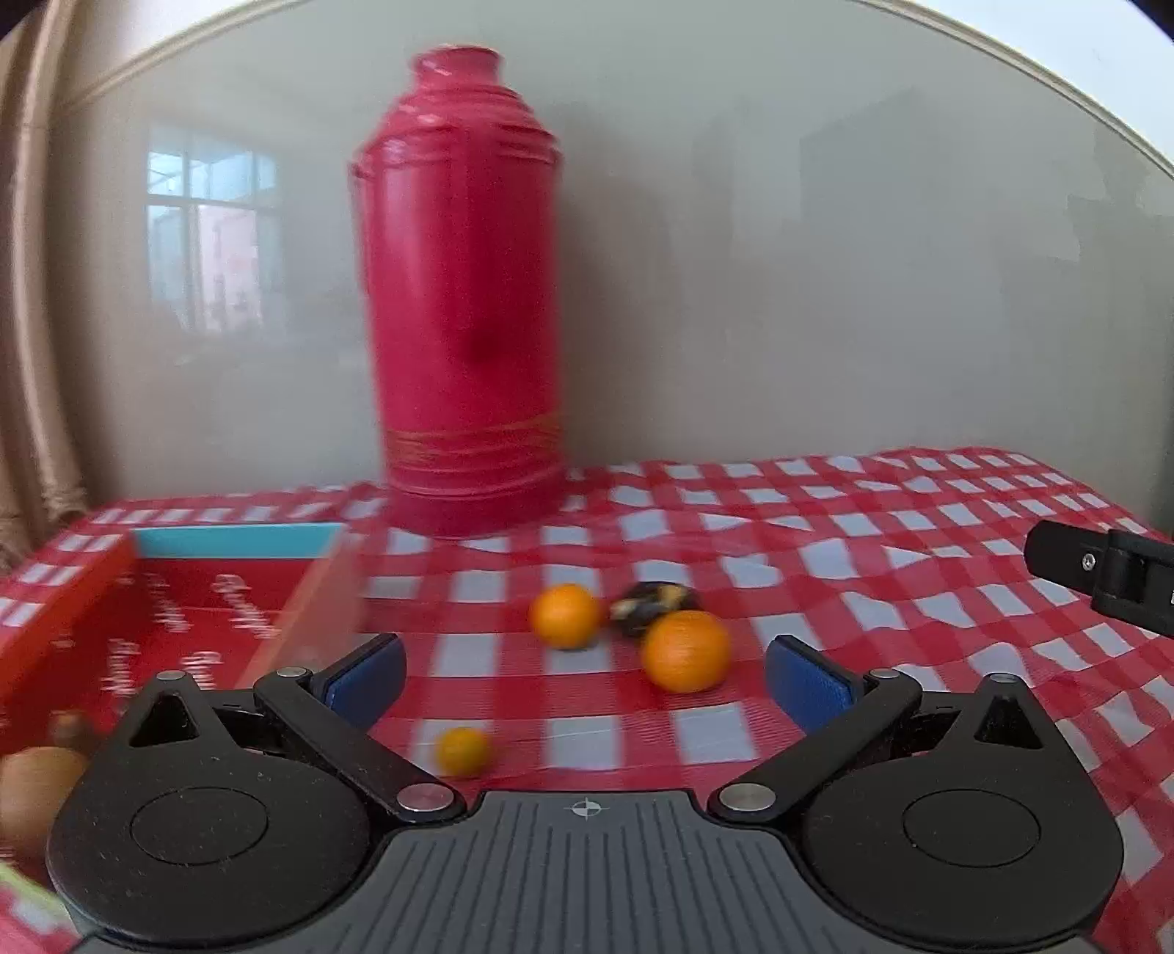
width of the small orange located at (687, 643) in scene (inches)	1.6
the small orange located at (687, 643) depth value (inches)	8.9
